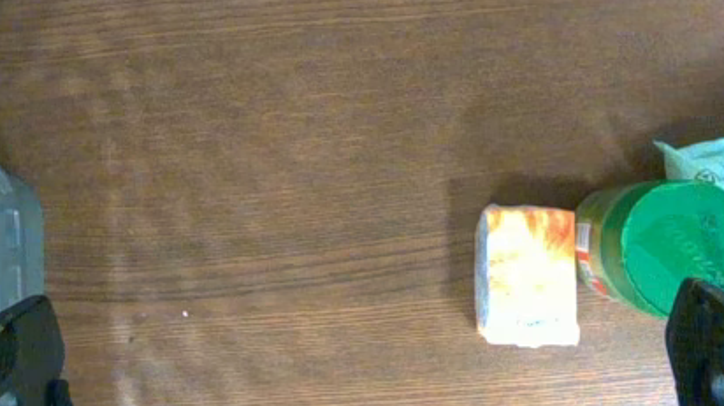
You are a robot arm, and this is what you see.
The arm's lateral step to align the jaws with the green-lidded jar is 14.8 cm right.
To bring the tool in line with the package at (522, 245), nudge it right.
Looking through the camera, the package at (522, 245) is about 32.1 cm away.
